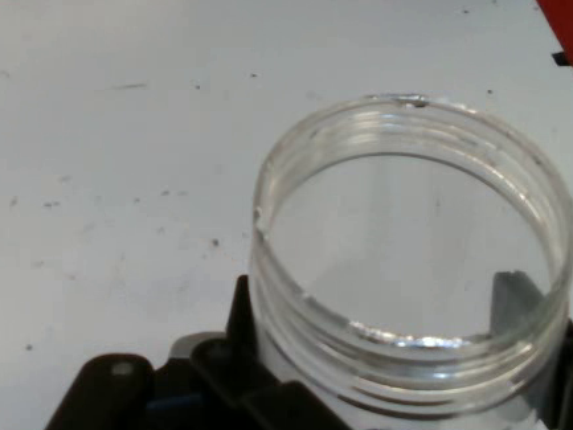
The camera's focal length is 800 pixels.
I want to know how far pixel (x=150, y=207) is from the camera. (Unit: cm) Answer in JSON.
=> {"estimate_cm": 48.5}
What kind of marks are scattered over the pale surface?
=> Small dark specks
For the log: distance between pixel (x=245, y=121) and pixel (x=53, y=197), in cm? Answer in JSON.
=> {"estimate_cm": 13.6}
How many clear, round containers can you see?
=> Just one
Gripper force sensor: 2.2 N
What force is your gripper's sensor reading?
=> 2.2 N
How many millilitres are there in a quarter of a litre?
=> 250 millilitres
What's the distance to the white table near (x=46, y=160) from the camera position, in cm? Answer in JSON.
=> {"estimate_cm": 52.3}
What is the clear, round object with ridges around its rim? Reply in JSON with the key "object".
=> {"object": "clear plastic jar"}
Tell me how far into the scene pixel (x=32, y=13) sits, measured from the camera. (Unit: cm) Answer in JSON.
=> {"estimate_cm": 65.6}
